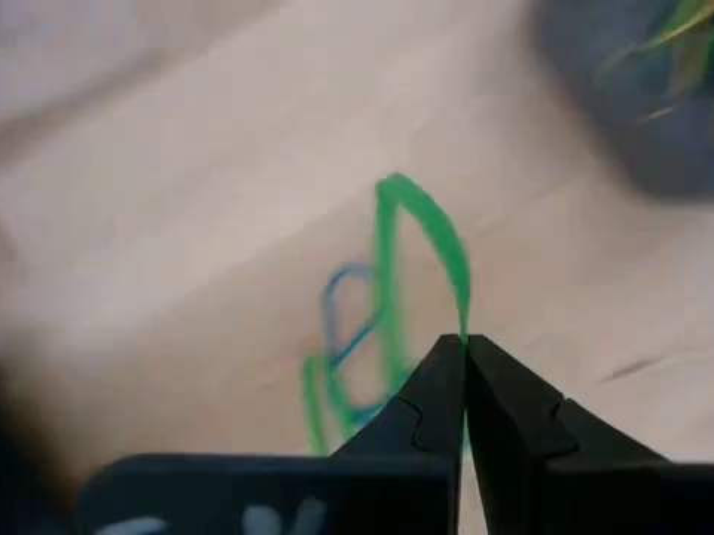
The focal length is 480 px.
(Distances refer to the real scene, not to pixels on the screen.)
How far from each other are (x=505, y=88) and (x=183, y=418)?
22.2 centimetres

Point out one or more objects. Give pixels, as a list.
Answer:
- green band [421, 259]

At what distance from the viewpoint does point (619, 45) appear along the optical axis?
0.216 meters

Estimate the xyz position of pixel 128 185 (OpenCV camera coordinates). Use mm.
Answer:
(-106, -39, 236)

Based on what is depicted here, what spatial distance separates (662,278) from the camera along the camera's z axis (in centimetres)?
22.5

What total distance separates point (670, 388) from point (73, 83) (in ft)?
1.059

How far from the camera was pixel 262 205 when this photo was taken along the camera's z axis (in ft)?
0.764

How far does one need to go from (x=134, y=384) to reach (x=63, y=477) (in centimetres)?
5.8

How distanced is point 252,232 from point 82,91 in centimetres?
10.0

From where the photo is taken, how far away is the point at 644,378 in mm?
228

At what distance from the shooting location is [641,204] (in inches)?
8.79

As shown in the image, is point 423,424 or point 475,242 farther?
point 475,242

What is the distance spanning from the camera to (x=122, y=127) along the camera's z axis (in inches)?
9.22

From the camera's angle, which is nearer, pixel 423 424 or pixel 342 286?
pixel 423 424

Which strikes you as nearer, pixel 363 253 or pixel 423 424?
pixel 423 424

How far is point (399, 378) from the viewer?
0.234 m

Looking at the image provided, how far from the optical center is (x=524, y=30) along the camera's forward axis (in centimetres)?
22.2

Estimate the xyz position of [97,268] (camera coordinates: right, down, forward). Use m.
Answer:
(-0.122, 0.000, 0.238)
